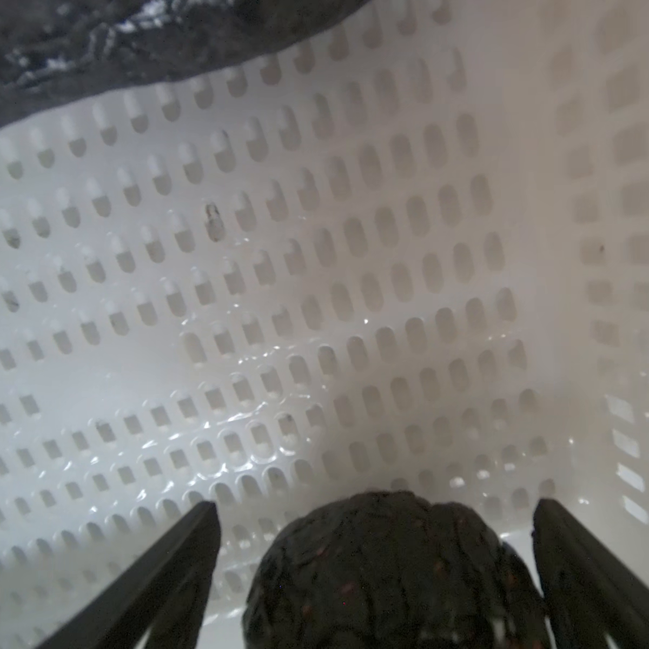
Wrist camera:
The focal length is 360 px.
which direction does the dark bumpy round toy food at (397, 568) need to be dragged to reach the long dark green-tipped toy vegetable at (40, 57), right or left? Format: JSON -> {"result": "left"}
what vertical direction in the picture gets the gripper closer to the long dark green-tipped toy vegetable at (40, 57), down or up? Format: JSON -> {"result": "up"}
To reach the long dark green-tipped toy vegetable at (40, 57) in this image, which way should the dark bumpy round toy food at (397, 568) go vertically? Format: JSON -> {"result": "up"}
